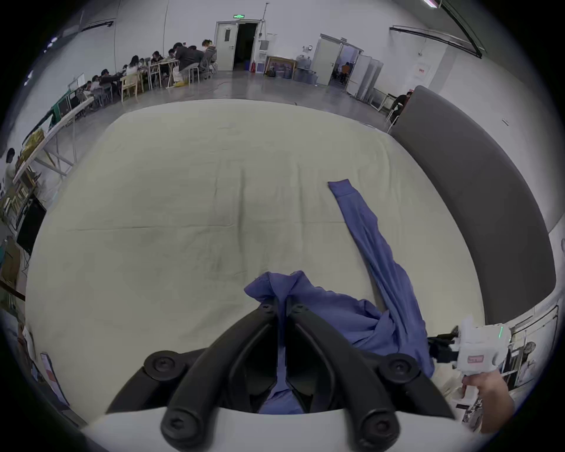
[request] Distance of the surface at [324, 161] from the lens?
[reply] 0.524 m.
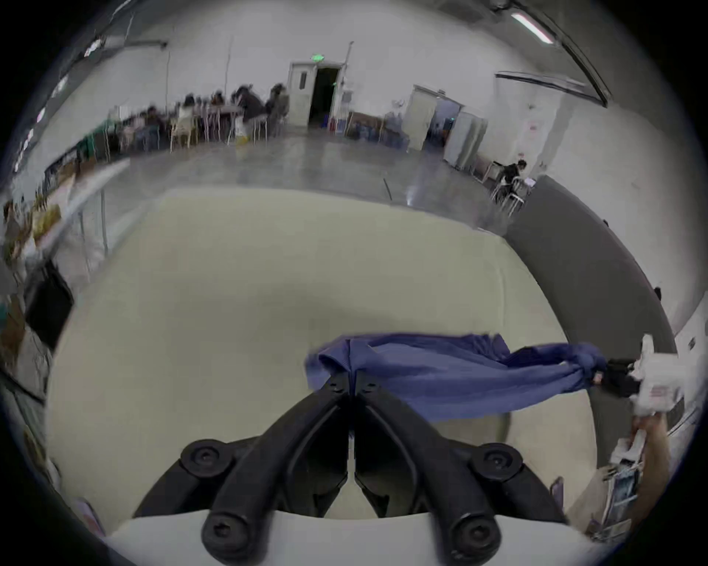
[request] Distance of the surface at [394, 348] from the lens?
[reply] 0.426 m.
